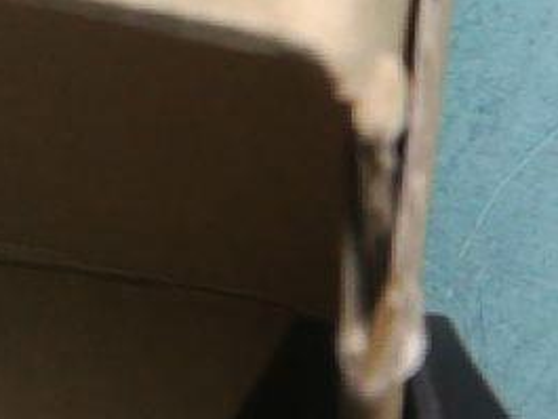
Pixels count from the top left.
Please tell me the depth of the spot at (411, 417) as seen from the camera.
About 0.096 meters
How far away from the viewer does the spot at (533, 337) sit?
About 0.269 meters
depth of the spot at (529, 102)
About 0.300 meters
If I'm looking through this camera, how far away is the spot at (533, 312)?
About 0.272 meters
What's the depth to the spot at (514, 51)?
About 0.308 meters
